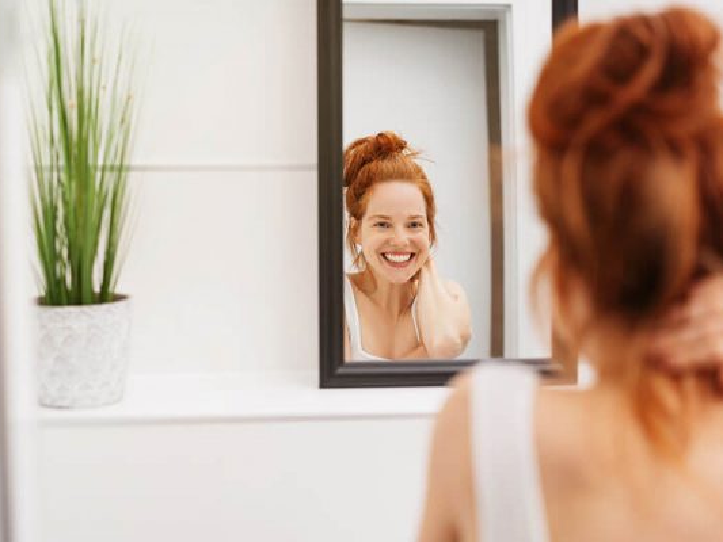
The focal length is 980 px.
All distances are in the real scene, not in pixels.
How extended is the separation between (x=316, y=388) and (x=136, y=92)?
583mm

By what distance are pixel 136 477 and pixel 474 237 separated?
0.69 metres

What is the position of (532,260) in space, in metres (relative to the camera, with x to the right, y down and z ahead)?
(0.30, -0.02, 1.70)

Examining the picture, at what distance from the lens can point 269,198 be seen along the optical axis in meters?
1.68

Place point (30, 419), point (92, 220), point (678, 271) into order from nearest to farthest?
point (678, 271) < point (30, 419) < point (92, 220)

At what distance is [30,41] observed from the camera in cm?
159

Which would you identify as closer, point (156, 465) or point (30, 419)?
point (30, 419)

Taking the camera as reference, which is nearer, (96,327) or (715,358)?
(715,358)

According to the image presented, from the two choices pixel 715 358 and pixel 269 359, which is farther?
pixel 269 359

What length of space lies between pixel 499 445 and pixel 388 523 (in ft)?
3.01

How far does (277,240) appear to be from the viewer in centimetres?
169

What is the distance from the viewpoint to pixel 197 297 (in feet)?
5.52

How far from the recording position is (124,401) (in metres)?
1.60

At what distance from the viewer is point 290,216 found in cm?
168

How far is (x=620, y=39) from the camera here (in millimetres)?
683

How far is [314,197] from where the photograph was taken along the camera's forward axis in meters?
1.68

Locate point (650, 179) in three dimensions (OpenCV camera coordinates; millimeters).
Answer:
(196, -62, 666)

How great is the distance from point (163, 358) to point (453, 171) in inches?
23.5

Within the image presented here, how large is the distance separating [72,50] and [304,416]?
70 centimetres

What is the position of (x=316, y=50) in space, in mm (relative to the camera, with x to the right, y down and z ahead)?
(-76, -372, 1652)

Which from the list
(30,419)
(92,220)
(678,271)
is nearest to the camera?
(678,271)

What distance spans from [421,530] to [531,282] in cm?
23

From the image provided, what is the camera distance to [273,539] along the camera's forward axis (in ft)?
5.09
